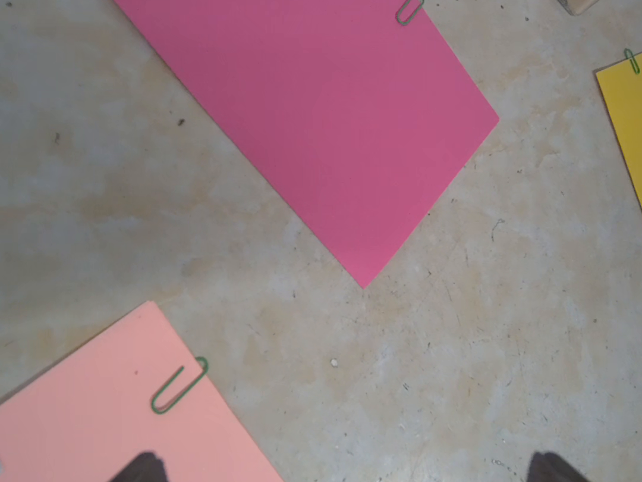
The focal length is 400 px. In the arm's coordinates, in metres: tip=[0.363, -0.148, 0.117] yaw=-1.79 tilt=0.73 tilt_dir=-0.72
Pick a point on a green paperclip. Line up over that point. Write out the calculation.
Green paperclip: pixel (201, 359)
Going straight down, the gripper lands at: (251, 388)
Error right in the picture: about -0.023 m
Error up in the picture: about 0.013 m
Picture right, in the arm's axes = (cos(yaw), sin(yaw)) = (cos(-1.79), sin(-1.79)) = (-0.217, -0.976)
Picture up, in the arm's axes = (-sin(yaw), cos(yaw)) = (0.976, -0.217)
Move = error right * picture right + error up * picture up = -0.023 * (-0.217, -0.976) + 0.013 * (0.976, -0.217) = (0.018, 0.020) m
Target = tip + move = (0.363, -0.148) + (0.018, 0.020) = (0.381, -0.128) m
Length of the move = sqrt(0.018^2 + 0.020^2) = 0.027 m
Lined up to begin with (within 0.02 m)? 0.027 >= 0.02, so no
